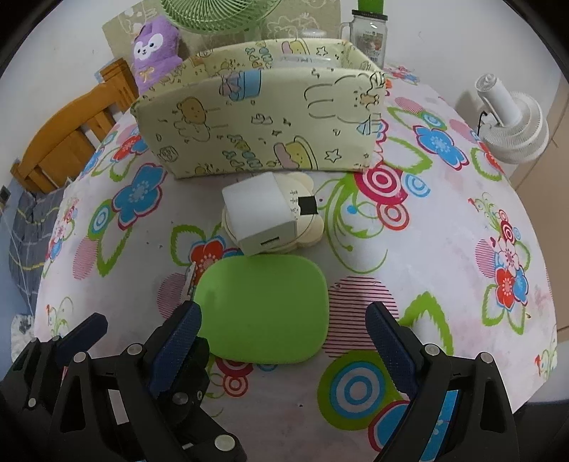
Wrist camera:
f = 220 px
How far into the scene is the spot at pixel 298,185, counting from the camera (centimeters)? 17.6
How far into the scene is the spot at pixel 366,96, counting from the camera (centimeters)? 11.4
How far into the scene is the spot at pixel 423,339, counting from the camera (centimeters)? 11.9
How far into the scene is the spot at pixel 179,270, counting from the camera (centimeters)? 16.2
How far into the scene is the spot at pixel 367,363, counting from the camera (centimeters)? 11.9
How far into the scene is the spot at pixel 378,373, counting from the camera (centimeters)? 11.5
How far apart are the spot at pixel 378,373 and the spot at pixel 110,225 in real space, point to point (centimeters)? 29.3
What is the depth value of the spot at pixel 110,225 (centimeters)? 19.5
